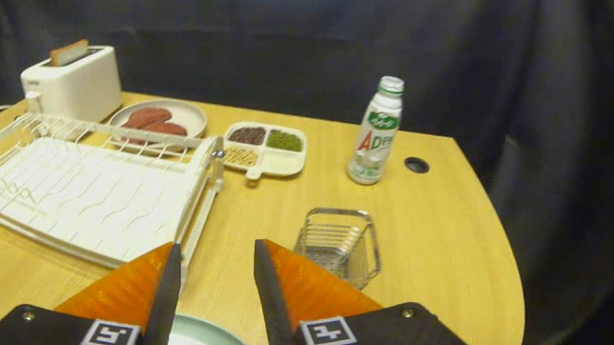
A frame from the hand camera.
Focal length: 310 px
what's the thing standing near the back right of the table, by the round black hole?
a white and green bottle
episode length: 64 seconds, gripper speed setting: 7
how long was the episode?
the episode was 64 seconds long.
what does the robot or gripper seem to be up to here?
it seems to be getting ready to handle kitchen items on a table.
Is distance camera to the dish rack at pixel (78, 196) smaller than 0.15 m?
Nope
Please determine how far apart the bottle at pixel (376, 134) and the spot at (211, 176) are. (in m) Number only.
0.257
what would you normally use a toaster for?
it's used for browning slices of bread.
